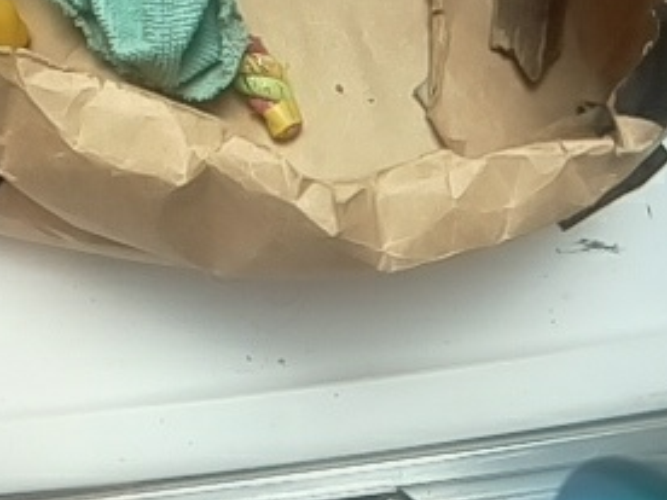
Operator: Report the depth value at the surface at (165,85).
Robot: 26.3 cm
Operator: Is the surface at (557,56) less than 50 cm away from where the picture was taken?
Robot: yes
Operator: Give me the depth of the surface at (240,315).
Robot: 28.1 cm
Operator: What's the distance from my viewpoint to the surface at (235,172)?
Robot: 18.2 cm
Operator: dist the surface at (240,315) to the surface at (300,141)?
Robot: 6.7 cm
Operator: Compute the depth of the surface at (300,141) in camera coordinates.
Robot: 29.1 cm
